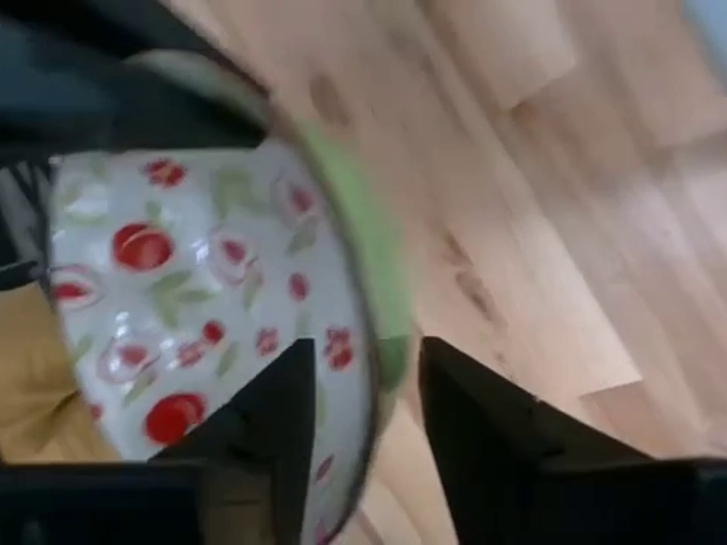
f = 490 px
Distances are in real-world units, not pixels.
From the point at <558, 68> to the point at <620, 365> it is 5.6 in.
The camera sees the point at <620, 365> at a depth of 9.8 in.
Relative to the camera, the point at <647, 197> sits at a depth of 8.6 in.
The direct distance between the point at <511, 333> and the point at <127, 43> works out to 8.9 in.
